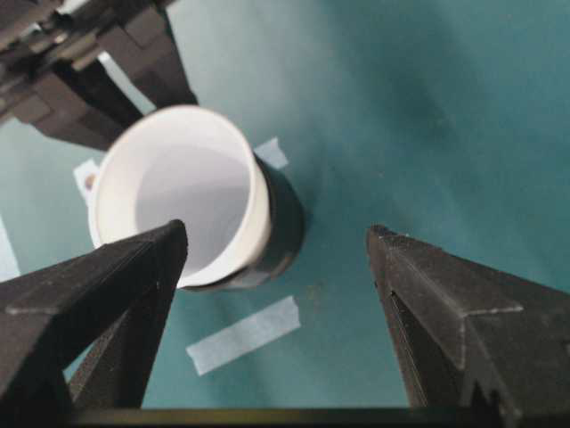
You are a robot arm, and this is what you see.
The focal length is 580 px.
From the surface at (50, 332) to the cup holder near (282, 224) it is 202 mm.
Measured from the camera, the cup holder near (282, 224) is 285 mm away.
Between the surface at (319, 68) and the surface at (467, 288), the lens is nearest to the surface at (467, 288).
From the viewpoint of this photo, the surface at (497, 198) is 312 mm away.
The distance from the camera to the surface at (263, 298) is 339 mm.
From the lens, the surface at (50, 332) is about 87 mm away.
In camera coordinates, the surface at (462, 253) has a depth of 314 mm.
